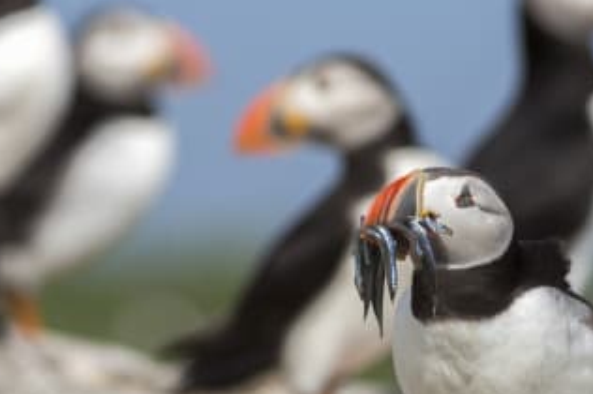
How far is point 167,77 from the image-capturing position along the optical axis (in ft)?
81.5

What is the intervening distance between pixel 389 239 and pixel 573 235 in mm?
12425

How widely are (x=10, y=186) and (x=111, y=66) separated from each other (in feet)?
4.87

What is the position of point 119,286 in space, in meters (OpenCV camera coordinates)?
(-2.46, 1.23, 56.47)

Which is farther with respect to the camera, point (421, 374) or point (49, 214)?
point (49, 214)

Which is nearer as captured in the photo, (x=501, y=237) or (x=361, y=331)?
(x=501, y=237)

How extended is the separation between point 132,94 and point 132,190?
0.81m

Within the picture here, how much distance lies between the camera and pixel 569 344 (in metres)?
8.16

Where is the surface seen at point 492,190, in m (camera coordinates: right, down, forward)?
(0.38, -0.01, 7.97)

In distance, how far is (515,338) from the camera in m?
8.03

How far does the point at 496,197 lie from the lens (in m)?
7.97

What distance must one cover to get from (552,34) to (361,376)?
63.6 feet

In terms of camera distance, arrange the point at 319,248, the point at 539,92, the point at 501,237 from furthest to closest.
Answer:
the point at 539,92
the point at 319,248
the point at 501,237

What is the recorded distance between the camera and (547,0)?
835 inches

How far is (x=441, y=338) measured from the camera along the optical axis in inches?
317

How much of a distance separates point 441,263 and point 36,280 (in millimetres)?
16352

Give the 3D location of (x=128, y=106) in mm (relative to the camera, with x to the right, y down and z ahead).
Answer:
(-1007, -546, 24486)

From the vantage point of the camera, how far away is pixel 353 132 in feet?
60.7

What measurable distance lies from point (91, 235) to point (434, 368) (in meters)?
15.9

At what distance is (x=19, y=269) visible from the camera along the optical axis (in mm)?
23819

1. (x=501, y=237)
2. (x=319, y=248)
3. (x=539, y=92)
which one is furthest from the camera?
(x=539, y=92)

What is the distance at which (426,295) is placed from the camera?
26.4 feet
